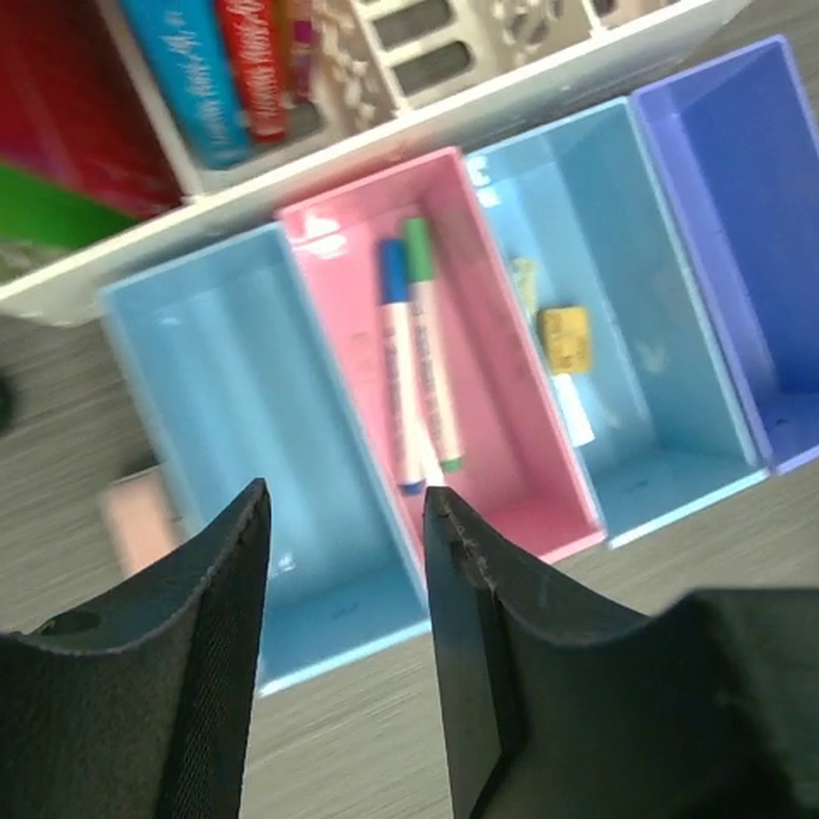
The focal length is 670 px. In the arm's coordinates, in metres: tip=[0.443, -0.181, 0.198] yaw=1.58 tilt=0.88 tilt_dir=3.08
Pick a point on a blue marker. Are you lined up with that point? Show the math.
Blue marker: pixel (394, 268)
Going straight down, the gripper lands at: (323, 448)
Error right in the image ≈ 0.033 m
Error up in the image ≈ 0.086 m
Image right, in the arm's axes = (cos(yaw), sin(yaw)) = (cos(1.58), sin(1.58)) = (-0.009, 1.000)
Image up, in the arm's axes = (-sin(yaw), cos(yaw)) = (-1.000, -0.009)
Move = error right × image right + error up × image up = 0.033 × (-0.009, 1.000) + 0.086 × (-1.000, -0.009) = (-0.086, 0.032) m
New position = tip + move = (0.443, -0.181) + (-0.086, 0.032) = (0.357, -0.149) m
Length of the move = √((-0.086)² + 0.032²) = 0.092 m
Lined up (within 0.02 m)? 0.092 ≥ 0.02, so no
